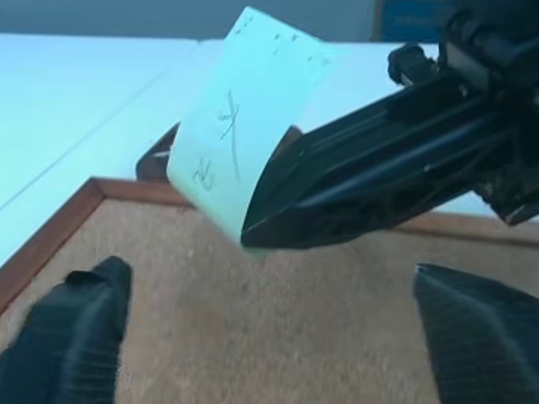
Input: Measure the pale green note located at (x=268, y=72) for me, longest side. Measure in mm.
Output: 56
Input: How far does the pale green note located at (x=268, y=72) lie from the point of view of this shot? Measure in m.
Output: 0.161
